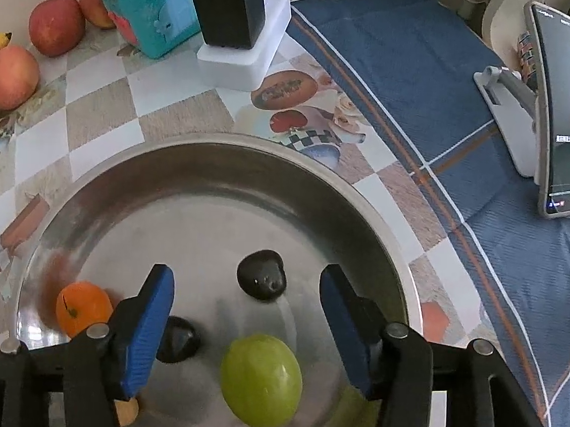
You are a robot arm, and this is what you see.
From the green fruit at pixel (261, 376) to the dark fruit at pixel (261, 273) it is 5 cm.
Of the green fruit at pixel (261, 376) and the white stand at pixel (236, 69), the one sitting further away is the white stand.
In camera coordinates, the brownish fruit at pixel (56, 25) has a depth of 26 cm.
